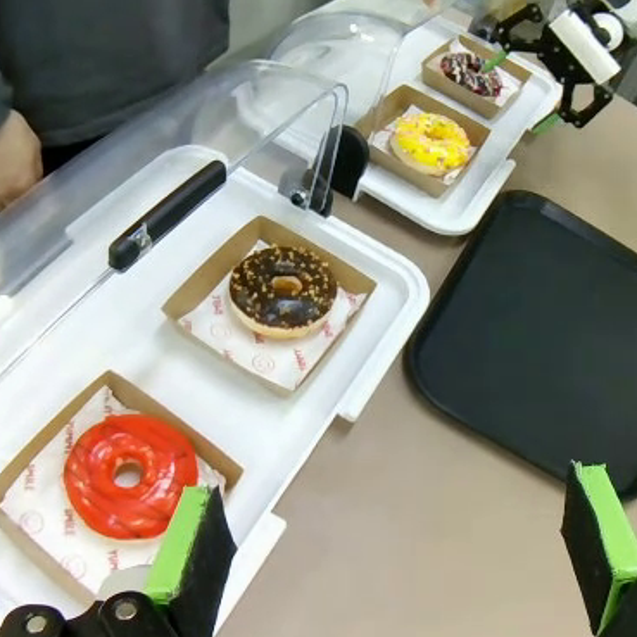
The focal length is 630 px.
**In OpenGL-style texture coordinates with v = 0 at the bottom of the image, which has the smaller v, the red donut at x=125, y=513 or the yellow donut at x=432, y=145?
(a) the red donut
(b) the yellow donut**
(a) the red donut

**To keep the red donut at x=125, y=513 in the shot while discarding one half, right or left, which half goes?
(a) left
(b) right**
(b) right

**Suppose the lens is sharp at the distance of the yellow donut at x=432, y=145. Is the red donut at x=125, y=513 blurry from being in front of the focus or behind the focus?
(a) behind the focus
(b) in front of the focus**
(b) in front of the focus

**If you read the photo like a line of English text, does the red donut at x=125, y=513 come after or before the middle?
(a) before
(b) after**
(a) before

